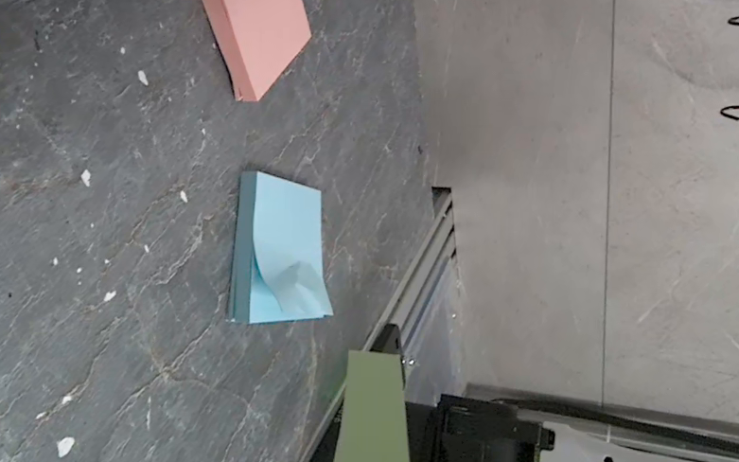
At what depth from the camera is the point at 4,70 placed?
0.700ft

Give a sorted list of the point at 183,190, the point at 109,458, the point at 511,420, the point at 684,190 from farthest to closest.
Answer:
the point at 684,190, the point at 511,420, the point at 183,190, the point at 109,458

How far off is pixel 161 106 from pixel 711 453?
73.7 centimetres

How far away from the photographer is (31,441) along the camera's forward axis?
234 millimetres

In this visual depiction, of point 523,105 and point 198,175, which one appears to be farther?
point 523,105

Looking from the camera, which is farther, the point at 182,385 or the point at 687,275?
the point at 687,275

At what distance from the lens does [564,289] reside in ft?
2.449

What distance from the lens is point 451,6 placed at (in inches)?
25.35

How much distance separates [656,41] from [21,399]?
22.73 inches

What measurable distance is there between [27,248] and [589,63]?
54.4 cm

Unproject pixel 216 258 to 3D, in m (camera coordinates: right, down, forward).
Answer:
(-0.079, 0.013, 0.329)

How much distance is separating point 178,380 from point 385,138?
0.974ft

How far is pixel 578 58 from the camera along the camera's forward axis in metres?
0.622

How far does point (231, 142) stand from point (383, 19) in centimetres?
23.9

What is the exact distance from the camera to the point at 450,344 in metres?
0.777

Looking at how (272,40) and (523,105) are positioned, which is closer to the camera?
(272,40)

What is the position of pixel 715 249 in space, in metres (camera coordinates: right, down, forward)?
(0.360, 0.017, 0.657)

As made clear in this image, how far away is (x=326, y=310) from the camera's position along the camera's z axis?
1.306 ft

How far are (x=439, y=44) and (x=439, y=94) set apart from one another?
0.167 feet

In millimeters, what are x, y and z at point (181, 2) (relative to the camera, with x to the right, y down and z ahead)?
(-87, -99, 291)

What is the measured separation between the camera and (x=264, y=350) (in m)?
0.381

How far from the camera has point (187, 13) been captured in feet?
0.975

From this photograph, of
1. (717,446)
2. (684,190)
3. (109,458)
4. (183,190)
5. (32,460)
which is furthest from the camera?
(717,446)
